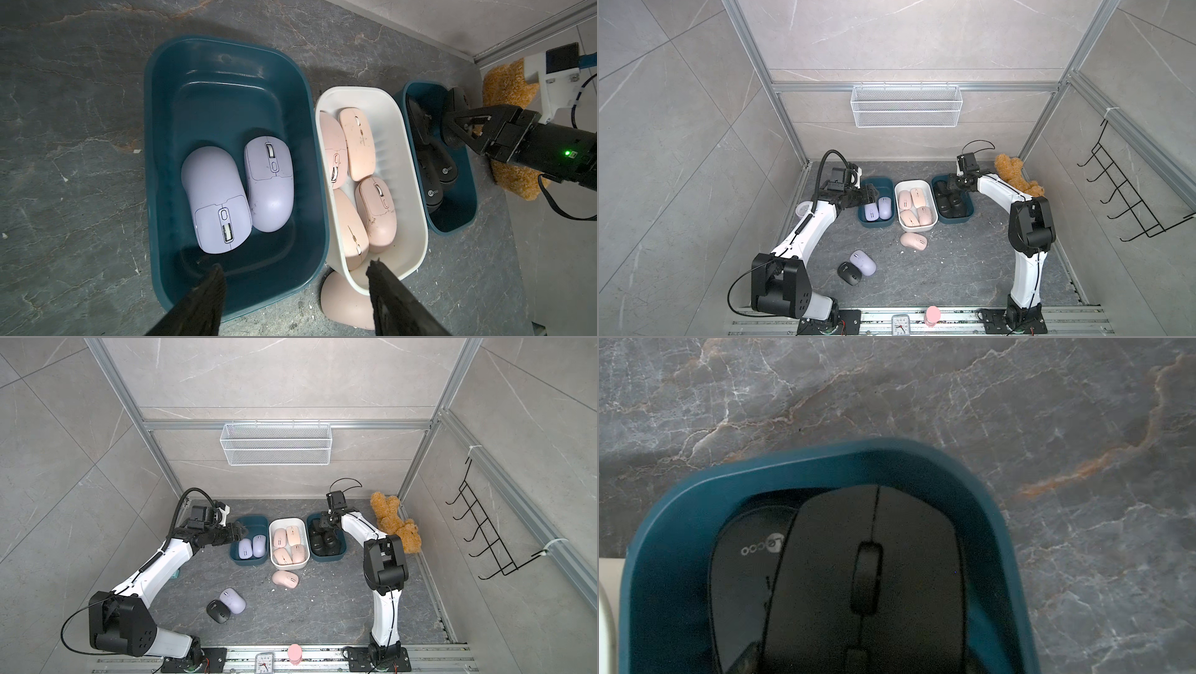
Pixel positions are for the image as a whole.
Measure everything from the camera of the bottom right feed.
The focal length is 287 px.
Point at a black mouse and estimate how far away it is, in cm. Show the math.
Location: (863, 581)
Edges: (767, 612), (965, 624)
Size in the image = sqrt((965 - 767)^2 + (624 - 612)^2) = 198 px
Physical size: about 5.1 cm
Distance = focal length * physical size / size in the image = 287 * 5.1 / 198 = 7.4 cm
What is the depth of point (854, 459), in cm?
12.2
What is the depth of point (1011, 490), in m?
0.17
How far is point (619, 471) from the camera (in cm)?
20.7
